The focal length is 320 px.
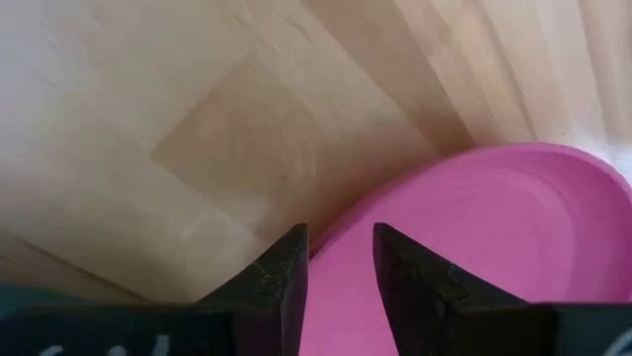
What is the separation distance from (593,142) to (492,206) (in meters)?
0.079

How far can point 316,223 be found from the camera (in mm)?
137

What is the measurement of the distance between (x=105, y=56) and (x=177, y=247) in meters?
0.069

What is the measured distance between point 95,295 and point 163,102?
0.078 meters

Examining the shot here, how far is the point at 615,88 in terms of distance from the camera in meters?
0.165

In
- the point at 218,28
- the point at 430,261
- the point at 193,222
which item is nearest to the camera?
the point at 430,261

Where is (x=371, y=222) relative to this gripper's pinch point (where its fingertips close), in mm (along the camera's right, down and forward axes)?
(13, -1, 26)

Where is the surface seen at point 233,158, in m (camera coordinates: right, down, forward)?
(-0.030, -0.008, 0.115)

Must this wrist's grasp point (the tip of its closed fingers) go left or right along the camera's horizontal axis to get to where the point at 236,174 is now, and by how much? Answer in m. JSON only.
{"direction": "left", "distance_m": 0.040}

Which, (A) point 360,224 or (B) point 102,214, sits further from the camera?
(A) point 360,224

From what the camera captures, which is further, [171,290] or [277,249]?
[171,290]

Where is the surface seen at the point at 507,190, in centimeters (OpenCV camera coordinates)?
(9.3, 0.5, 15.4)

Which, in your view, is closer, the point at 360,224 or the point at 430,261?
the point at 430,261

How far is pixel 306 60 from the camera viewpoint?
4.33 inches

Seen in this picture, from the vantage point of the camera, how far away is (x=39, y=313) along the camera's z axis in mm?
34

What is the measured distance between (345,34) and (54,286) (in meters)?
0.136

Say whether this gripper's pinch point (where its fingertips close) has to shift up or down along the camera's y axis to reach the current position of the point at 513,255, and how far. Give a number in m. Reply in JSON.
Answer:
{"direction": "down", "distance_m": 0.023}

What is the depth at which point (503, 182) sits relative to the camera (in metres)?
0.151

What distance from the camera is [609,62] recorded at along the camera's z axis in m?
0.156

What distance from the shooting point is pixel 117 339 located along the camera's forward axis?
0.115ft

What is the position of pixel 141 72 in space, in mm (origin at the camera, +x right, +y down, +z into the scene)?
(-53, -32, 96)

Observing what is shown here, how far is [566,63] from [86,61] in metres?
0.193

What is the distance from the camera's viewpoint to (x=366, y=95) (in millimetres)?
122

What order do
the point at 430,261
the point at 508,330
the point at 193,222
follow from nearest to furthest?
the point at 508,330, the point at 430,261, the point at 193,222

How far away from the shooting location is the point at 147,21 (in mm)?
91

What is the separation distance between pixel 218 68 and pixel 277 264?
0.066 m

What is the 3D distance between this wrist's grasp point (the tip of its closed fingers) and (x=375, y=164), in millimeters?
39
